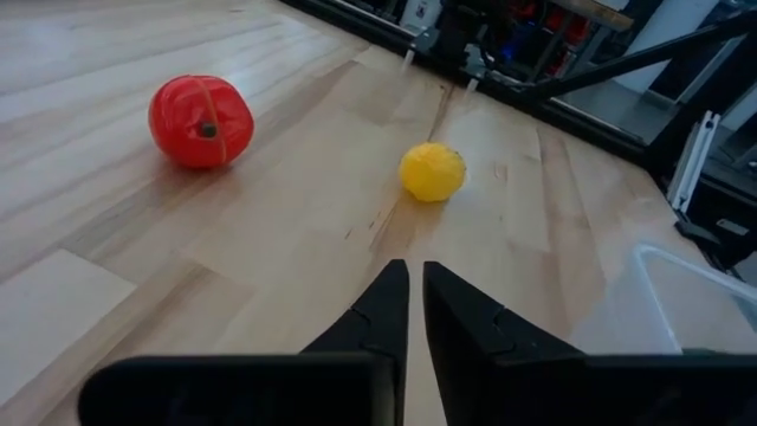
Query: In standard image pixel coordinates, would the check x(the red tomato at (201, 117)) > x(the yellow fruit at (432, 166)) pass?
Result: No.
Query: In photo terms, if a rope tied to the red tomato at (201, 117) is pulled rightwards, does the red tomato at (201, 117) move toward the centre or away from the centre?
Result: Toward the centre.
